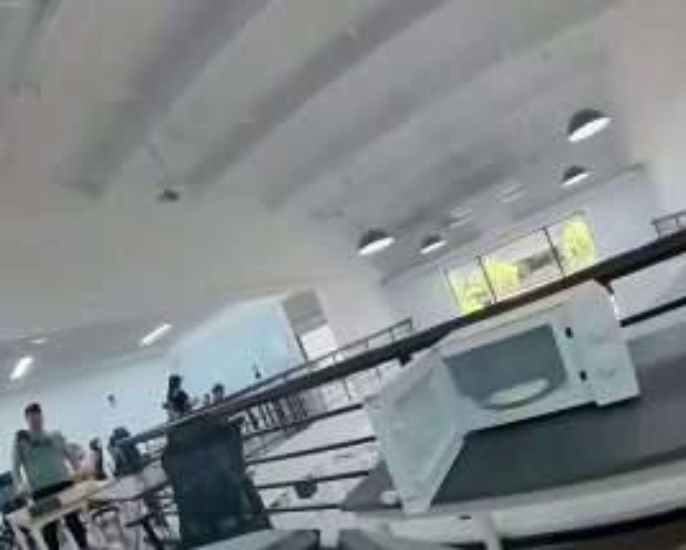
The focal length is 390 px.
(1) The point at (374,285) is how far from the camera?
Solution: In this image, the depth of the point at (374,285) is roughly 246.9 inches.
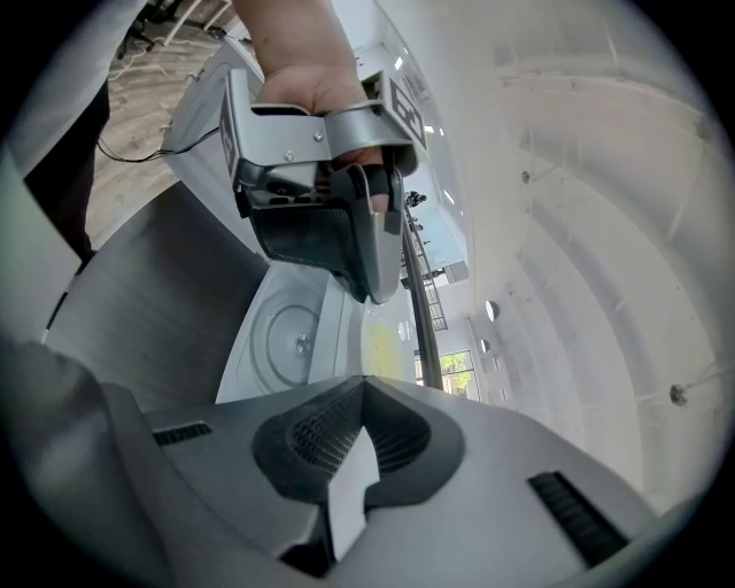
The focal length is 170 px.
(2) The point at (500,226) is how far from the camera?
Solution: In this image, the depth of the point at (500,226) is roughly 125.0 inches.
